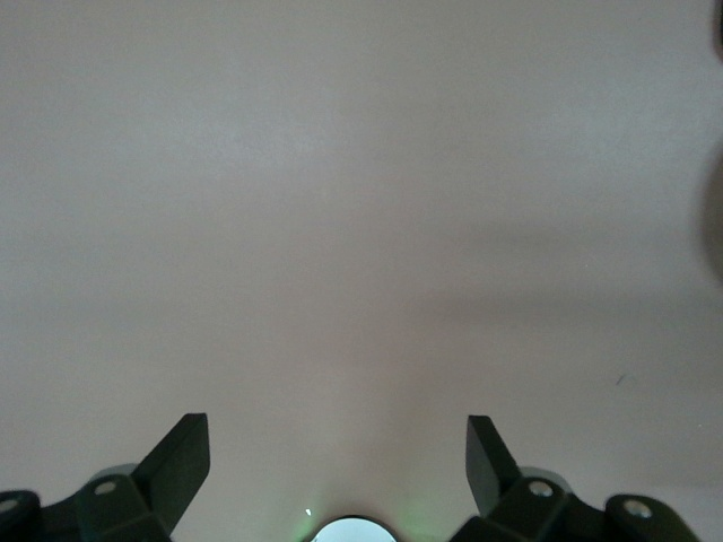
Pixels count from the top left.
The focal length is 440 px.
1. From the camera, how far is the surface at [585, 171]?
The surface at [585, 171] is at a depth of 22.3 inches.
2. How far is the surface at [257, 315] from me, looking through this camera?
From the lens, the surface at [257, 315] is about 24.9 inches away.
3. So is the surface at [270, 270] further from the camera than 13 inches, would you say? (yes/no)
Yes
